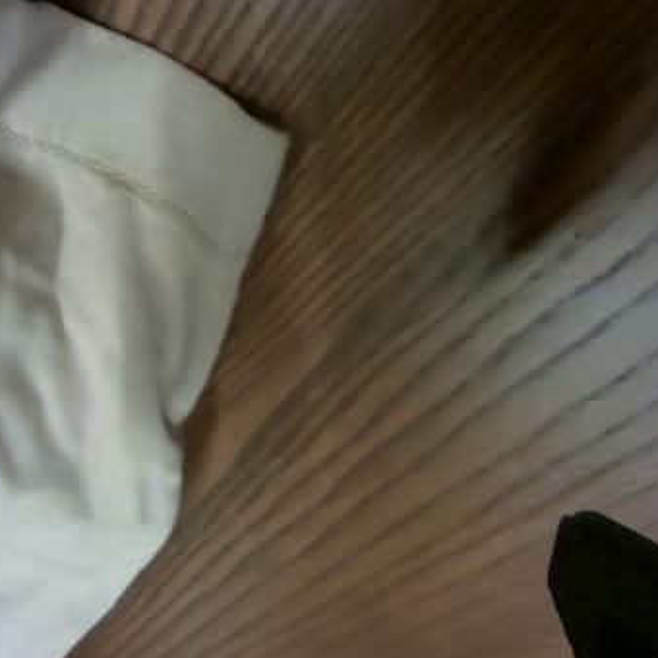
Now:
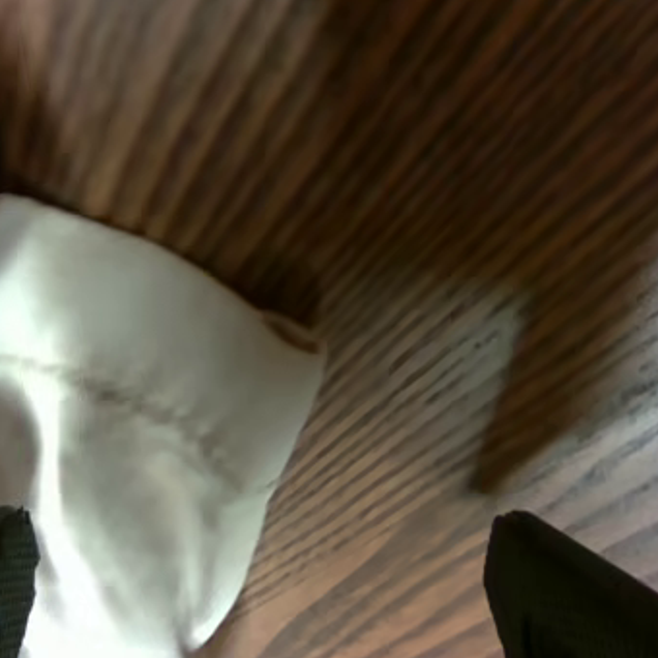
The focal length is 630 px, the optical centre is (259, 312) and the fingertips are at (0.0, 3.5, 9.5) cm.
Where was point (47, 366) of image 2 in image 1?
[74, 156]
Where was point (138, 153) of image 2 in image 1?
out of view
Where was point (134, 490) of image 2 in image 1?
[133, 263]
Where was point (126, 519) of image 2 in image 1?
[126, 286]
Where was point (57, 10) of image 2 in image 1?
out of view
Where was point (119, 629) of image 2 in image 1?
[111, 393]
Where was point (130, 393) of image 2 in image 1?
[136, 183]
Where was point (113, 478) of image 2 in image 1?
[117, 253]
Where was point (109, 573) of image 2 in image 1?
[108, 338]
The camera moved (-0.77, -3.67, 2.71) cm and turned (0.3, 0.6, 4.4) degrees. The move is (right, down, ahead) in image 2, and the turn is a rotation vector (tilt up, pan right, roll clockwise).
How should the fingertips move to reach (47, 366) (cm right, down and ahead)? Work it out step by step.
Match in image 1: (74, 156)
Lens distortion: small
Without the rotation = (74, 156) rotated by (-0.3, -0.6, -4.4) degrees = (56, 174)
Shift in y = 174 - 366 = -192 px
Pixels from centre = 174 - 312 = -138 px
Depth = (focal length · move down - pixels from centre · move ahead) / shift = (630 · (-3.67) - (-138) · 2.71) / (-192) = (-2312.1 - (-373.98)) / (-192) = -1938.12 / (-192) = 10.1 cm
Right of the camera = (x - centre x) · depth / focal length = (47 - 259) · 10.1 / 630 = -3.4 cm
Down from the camera = (y - centre y) · depth / focal length = (366 - 312) · 10.1 / 630 = 0.9 cm
From the fingertips = (right, down, depth) - fingertips = (-3.4, 0.9, 10.1) - (0.0, 3.5, 9.5) = (-3.4, -2.6, 0.6) cm
Would closing now pinch that exact spot? no
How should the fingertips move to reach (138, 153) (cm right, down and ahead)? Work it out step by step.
Match in image 1: out of view, so can't triangulate
Estimated depth ≈ 8.6 cm
Right of the camera = (x - centre x) · depth / focal length = (138 - 259) · 8.6 / 630 = -1.7 cm
Down from the camera = (y - centre y) · depth / focal length = (153 - 312) · 8.6 / 630 = -2.2 cm
From the fingertips = (right, down, depth) - fingertips = (-1.7, -2.2, 8.6) - (0.0, 3.5, 9.5) = (-1.7, -5.7, -0.9) cm
Would closing now pinch that exact spot? no
